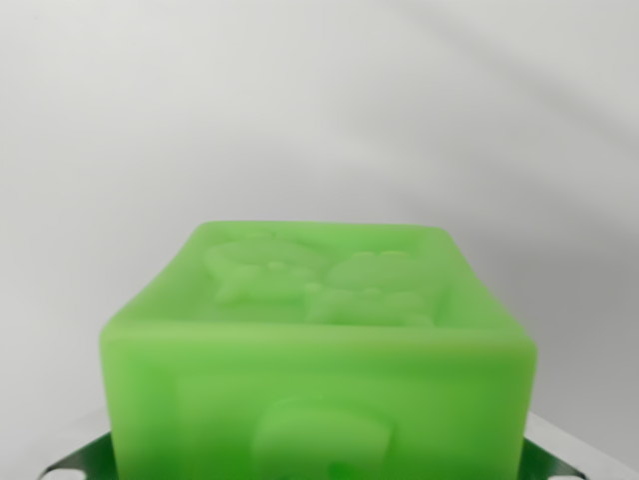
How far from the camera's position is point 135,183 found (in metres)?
0.27

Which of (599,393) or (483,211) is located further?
(599,393)

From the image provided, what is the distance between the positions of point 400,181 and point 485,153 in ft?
0.15

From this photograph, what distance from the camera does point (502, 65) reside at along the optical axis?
0.832ft

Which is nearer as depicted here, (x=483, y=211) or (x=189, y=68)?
(x=189, y=68)

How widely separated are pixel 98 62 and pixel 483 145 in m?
0.20

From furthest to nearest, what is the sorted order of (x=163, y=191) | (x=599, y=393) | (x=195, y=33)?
(x=599, y=393)
(x=163, y=191)
(x=195, y=33)

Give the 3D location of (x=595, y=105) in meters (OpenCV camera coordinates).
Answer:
(0.136, -0.069, 0.259)

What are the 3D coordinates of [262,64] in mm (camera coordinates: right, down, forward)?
(-33, -88, 253)

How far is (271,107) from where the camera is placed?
0.26 meters

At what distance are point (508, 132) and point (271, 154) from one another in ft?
0.41

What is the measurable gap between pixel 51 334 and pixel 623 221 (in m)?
0.33

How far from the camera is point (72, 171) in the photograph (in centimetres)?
26.6

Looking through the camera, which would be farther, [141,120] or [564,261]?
[564,261]

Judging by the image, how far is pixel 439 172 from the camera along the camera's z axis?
26.8 cm

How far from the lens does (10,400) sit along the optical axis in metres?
0.30

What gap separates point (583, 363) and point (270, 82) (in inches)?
9.40

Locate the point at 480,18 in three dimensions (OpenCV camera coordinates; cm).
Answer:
(7.4, -10.8, 24.8)

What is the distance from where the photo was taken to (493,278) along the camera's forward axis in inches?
11.19

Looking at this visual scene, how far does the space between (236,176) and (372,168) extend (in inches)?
2.85

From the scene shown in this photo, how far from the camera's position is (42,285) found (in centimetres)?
28.3

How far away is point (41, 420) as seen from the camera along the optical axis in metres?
0.31

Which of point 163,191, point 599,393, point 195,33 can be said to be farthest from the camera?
point 599,393
